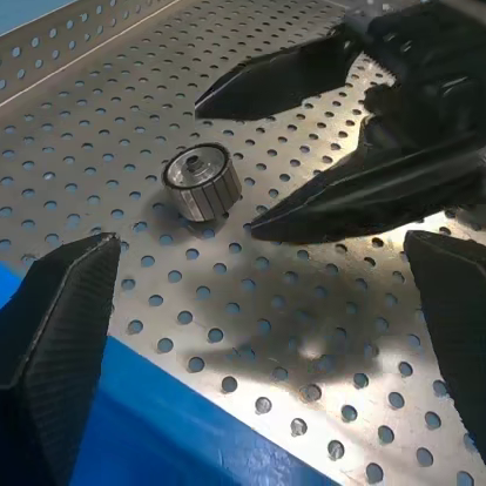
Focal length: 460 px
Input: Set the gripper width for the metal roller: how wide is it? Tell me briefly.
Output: Maybe 32 mm.
